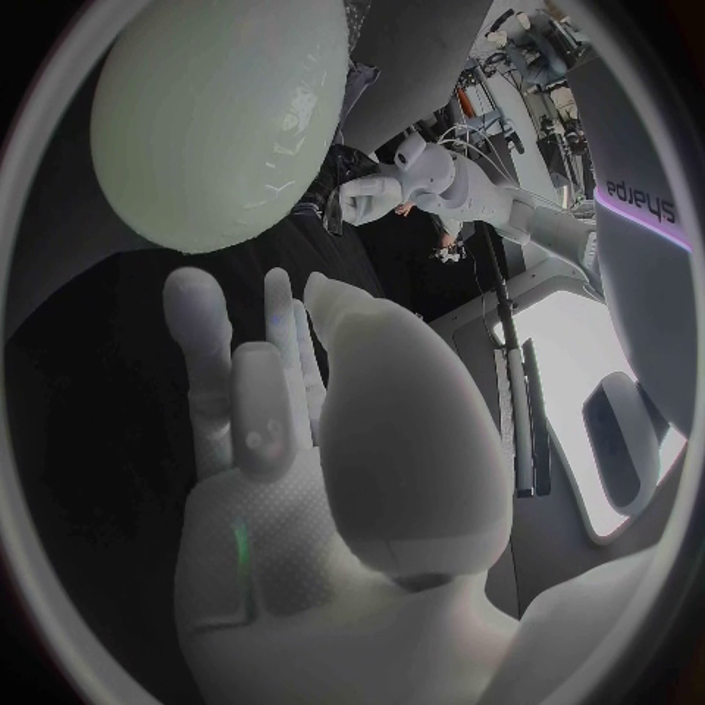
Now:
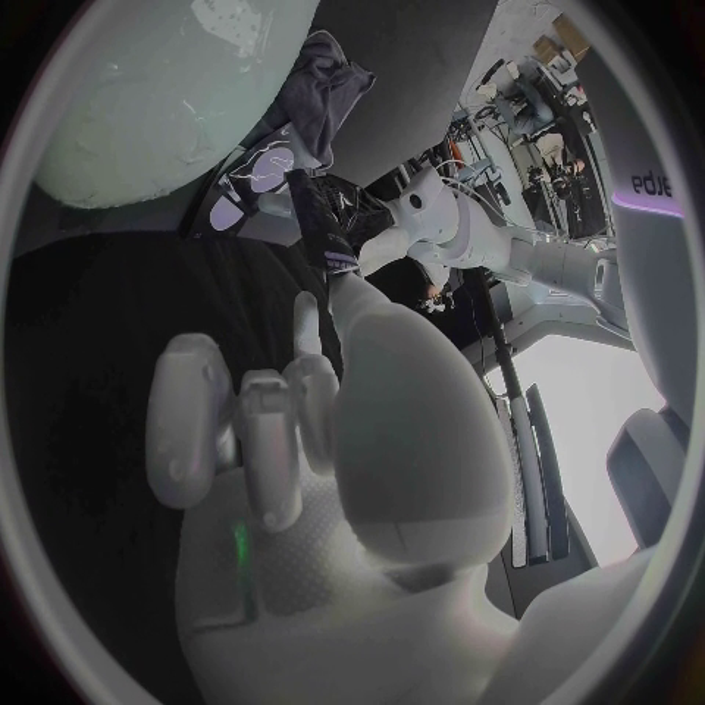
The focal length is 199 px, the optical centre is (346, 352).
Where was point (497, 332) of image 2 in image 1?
[499, 288]
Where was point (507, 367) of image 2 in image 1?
[507, 322]
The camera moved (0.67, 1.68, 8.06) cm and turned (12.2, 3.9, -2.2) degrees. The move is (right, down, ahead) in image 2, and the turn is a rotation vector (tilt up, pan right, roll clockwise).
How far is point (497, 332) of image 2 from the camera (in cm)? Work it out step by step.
Match in image 1: (499, 288)
Lens distortion: too large to triangulate
Estimated depth ≈ 50.9 cm
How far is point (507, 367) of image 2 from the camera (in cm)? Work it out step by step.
Match in image 1: (507, 322)
Lens distortion: too large to triangulate
Estimated depth ≈ 46.4 cm
